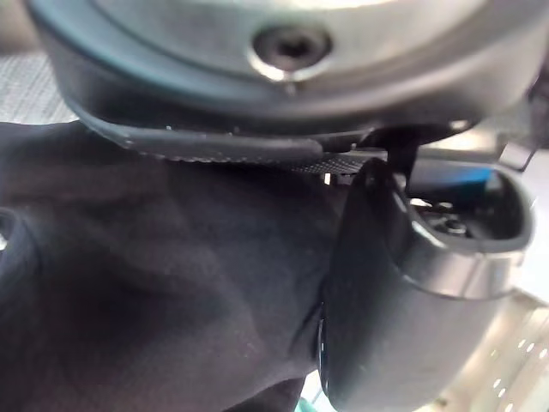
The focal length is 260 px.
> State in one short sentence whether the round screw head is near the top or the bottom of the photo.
The round screw head is near the top of the photo.
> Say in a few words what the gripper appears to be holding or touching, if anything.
Dark, nearly black fabric
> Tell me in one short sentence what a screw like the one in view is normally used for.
A screw is normally used to fasten parts together.
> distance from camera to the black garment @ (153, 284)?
8.5 centimetres.
